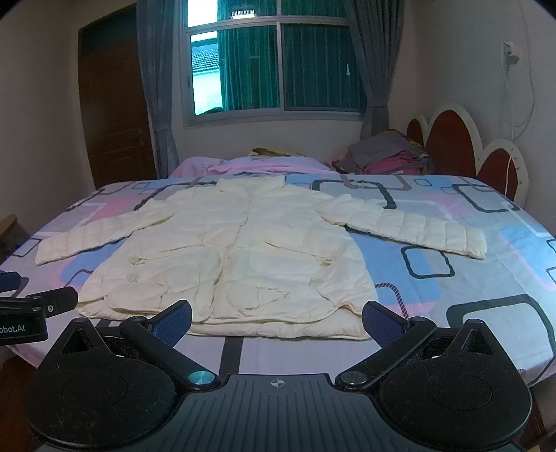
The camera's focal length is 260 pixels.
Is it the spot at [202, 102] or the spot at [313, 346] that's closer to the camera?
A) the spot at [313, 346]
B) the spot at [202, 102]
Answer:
A
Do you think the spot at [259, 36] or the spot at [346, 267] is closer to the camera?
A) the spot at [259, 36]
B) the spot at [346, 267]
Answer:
B
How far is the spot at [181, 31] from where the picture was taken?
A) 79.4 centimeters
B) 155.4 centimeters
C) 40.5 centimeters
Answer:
B
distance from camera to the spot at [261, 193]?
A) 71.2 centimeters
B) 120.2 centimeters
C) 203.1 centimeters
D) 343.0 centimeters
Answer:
A
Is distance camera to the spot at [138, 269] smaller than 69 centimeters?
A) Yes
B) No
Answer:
A
